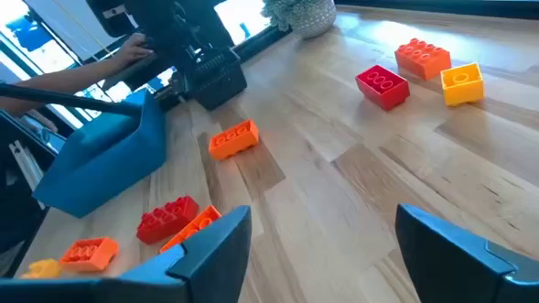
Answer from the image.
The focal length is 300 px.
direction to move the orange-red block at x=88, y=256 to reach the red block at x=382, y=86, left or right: right
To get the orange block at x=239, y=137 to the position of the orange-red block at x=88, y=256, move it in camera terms 16.1 centimetres left, 13.8 centimetres down and 4.8 centimetres back.
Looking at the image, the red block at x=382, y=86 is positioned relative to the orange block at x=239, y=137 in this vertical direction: up.
